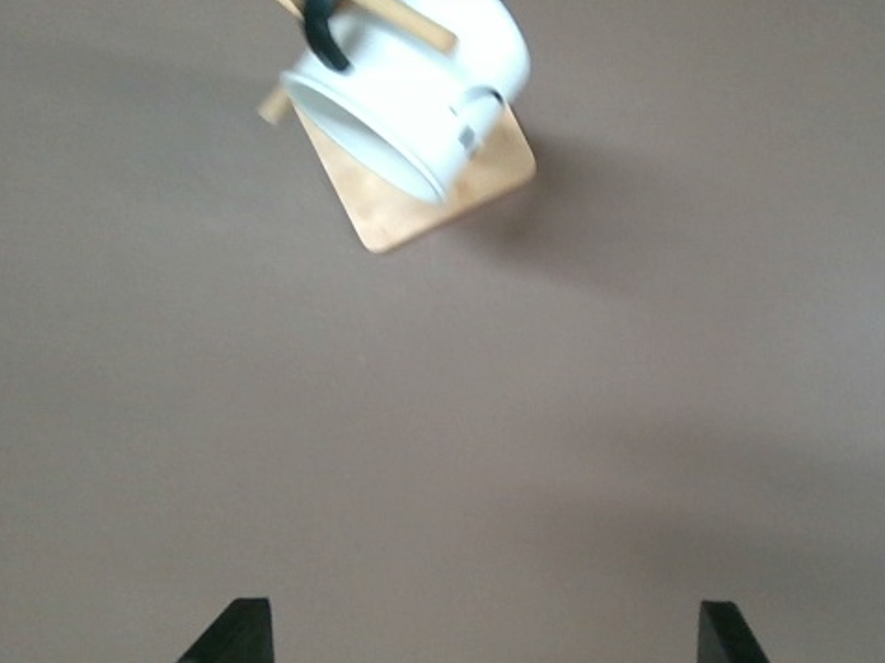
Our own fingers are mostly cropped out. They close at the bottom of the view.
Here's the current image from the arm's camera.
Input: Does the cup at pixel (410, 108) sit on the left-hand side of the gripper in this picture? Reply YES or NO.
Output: YES
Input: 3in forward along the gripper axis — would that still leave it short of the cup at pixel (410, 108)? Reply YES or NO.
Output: YES
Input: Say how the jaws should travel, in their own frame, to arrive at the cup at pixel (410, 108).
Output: left by 1.7in / up by 6.4in / forward by 6.9in
